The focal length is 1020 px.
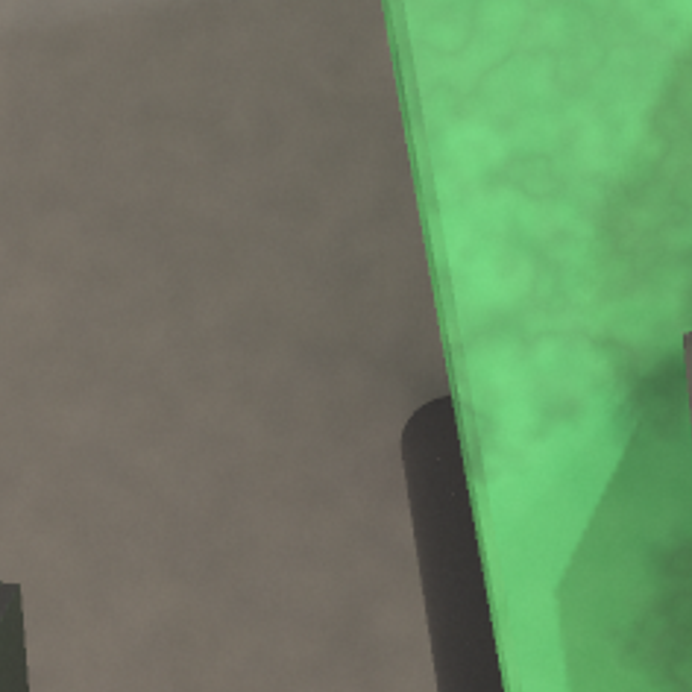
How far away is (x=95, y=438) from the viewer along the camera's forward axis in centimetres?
88.2

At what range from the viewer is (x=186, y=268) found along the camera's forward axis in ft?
2.706

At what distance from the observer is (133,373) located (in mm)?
860

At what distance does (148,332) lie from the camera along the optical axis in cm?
84.6
